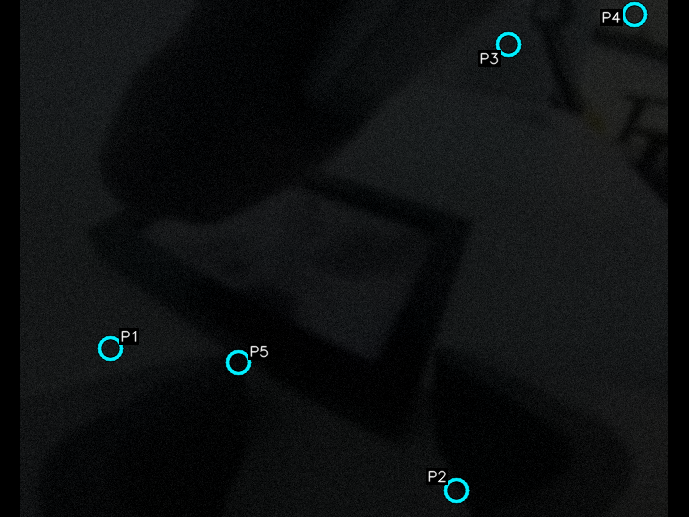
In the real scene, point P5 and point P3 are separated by 1.864 m, point to point.
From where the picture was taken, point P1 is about 0.117 m away.
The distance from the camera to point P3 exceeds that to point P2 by 1.281 m.
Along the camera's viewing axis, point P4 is 1.285 m out.
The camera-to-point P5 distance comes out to 0.079 m.
